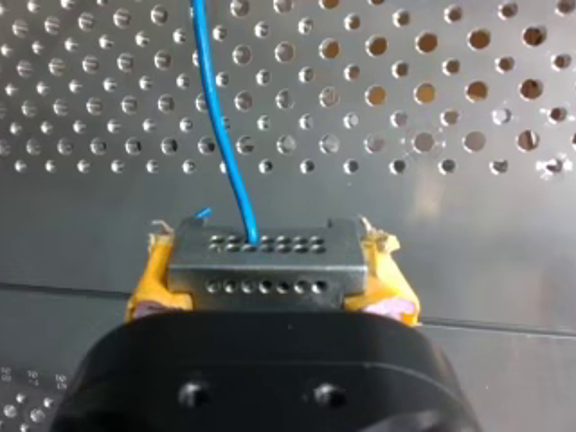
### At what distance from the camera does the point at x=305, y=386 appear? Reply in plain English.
In this image, the depth of the point at x=305, y=386 is roughly 7.5 cm.

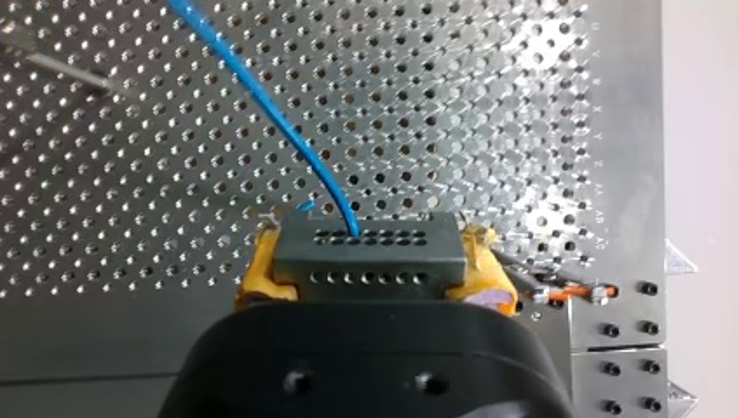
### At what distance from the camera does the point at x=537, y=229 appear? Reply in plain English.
In this image, the depth of the point at x=537, y=229 is roughly 39.2 cm.

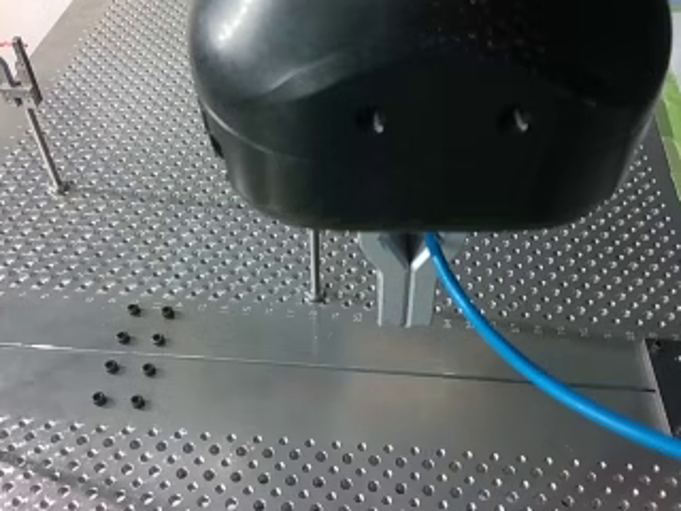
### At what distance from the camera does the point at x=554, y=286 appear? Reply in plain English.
In this image, the depth of the point at x=554, y=286 is roughly 60.3 cm.

